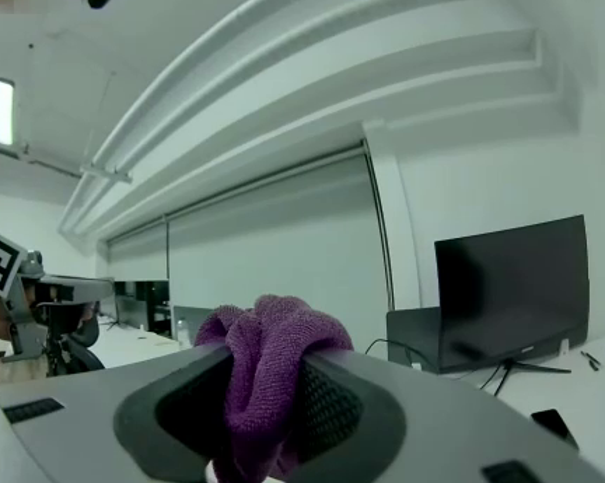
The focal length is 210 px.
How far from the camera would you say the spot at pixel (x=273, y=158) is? 111.7 cm
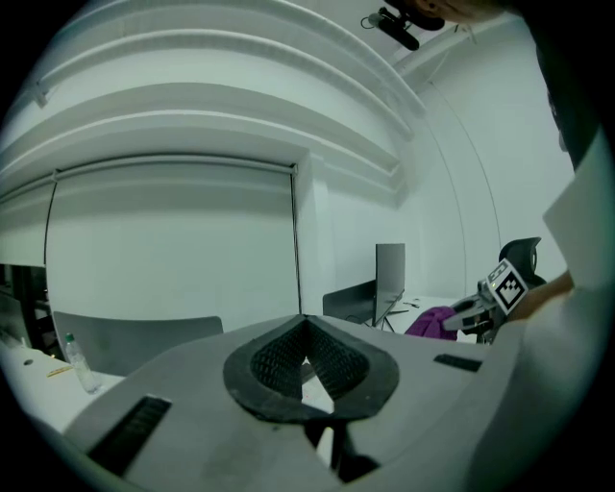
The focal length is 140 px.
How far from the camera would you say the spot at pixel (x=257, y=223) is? 79.7 cm
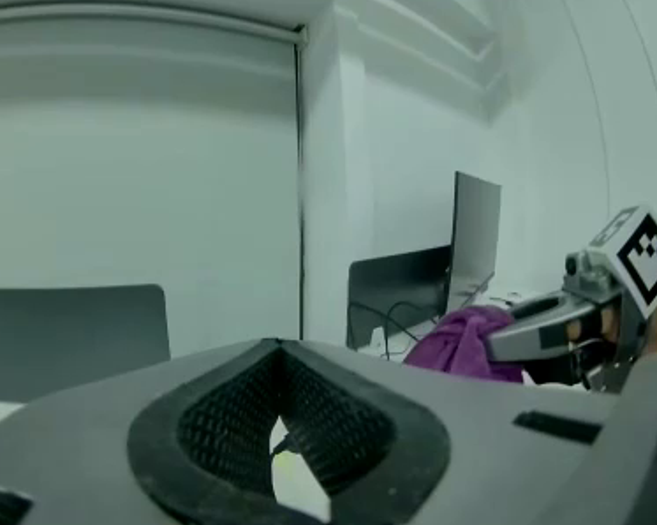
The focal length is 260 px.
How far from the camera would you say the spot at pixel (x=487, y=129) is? 120.2 cm
